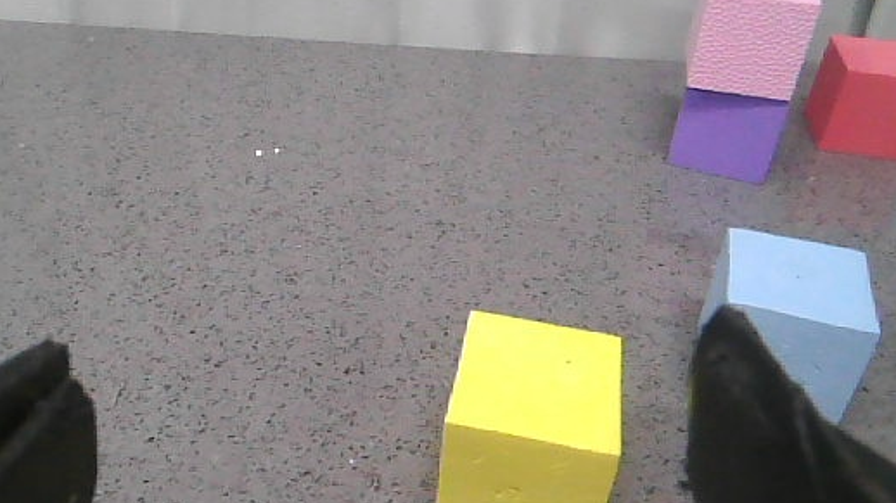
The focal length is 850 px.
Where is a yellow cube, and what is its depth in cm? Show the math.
Pixel: (533, 432)
Opposite edges: (445, 420), (620, 452)
Apparent size = √((620 - 445)² + (452 - 420)²) = 178 px
Real size ≈ 5.9 cm
Distance from the camera = focal length × real size / apparent size = 850 × 5.9 / 178 = 28.2 cm
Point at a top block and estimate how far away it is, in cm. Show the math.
Pixel: (755, 18)
Opposite edges: (695, 20), (809, 36)
Apparent size = √((809 - 695)² + (36 - 20)²) = 115 px
Real size ≈ 6.3 cm
Distance from the camera = focal length × real size / apparent size = 850 × 6.3 / 115 = 46.6 cm
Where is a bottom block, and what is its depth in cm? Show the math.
Pixel: (729, 133)
Opposite edges: (678, 121), (777, 144)
Apparent size = √((777 - 678)² + (144 - 121)²) = 102 px
Real size ≈ 6.0 cm
Distance from the camera = focal length × real size / apparent size = 850 × 6.0 / 102 = 50.0 cm
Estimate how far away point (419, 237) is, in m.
0.48
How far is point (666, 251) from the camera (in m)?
0.48
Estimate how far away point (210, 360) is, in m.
0.40
